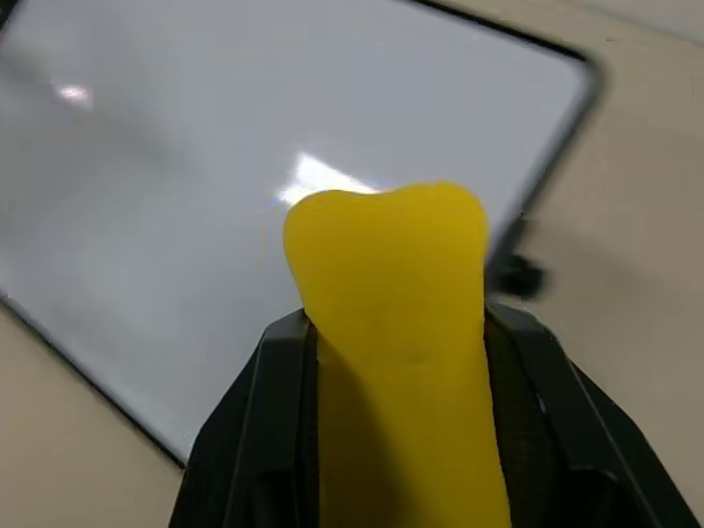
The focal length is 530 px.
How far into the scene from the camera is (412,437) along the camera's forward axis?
8.4 centimetres

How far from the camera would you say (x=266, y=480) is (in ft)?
0.198

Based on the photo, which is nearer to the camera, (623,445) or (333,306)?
(623,445)

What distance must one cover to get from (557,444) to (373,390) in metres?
0.032

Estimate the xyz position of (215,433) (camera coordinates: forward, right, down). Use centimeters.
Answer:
(6.6, -1.7, 2.1)

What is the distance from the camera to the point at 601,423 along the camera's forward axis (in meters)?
0.065

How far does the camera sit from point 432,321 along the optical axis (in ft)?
0.283

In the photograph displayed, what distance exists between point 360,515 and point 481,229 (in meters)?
0.053

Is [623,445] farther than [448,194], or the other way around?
[448,194]

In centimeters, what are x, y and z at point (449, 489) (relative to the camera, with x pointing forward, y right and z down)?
(8.3, 1.5, 3.6)

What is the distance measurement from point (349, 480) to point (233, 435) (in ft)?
0.092

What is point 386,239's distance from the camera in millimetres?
89

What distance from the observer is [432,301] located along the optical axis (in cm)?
8.7

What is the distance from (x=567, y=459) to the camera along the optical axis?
0.062m

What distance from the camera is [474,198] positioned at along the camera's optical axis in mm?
98

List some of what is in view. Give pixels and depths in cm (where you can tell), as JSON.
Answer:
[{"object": "eraser", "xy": [393, 344], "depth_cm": 8.7}, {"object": "whiteboard", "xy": [218, 143]}]

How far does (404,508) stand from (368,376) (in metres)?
0.022
